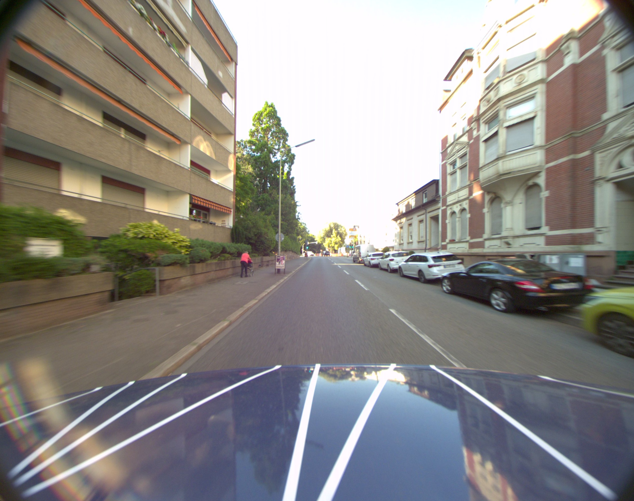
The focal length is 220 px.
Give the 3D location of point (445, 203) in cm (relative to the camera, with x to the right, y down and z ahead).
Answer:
(1032, -398, 1812)

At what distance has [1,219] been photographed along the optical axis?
381cm

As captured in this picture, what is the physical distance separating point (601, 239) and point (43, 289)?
15.6 meters

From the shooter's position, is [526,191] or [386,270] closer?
[526,191]

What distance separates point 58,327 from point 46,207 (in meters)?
4.92

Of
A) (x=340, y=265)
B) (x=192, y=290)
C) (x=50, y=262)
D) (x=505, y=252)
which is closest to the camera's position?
(x=50, y=262)

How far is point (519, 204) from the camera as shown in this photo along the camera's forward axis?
11.0 m

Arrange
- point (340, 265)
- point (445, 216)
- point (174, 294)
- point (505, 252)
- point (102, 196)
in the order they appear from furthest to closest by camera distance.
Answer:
point (340, 265) > point (445, 216) > point (505, 252) > point (102, 196) > point (174, 294)

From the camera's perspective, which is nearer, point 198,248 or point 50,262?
point 50,262

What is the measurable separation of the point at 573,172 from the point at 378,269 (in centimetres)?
1273

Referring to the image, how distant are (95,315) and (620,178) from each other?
15764mm

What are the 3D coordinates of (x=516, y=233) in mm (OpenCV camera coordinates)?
(9916, -959, 11106)

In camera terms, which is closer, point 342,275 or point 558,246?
point 558,246

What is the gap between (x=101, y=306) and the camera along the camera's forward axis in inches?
202

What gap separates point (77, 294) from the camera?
14.9 feet

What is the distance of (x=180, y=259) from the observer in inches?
299

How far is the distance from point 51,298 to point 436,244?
2290cm

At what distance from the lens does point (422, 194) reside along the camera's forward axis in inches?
901

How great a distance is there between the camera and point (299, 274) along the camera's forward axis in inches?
633

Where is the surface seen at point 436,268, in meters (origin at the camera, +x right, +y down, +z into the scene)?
(5.21, 0.69, 9.83)

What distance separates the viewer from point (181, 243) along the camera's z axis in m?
8.79

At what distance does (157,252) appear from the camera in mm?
7103

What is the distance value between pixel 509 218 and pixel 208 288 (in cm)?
1487
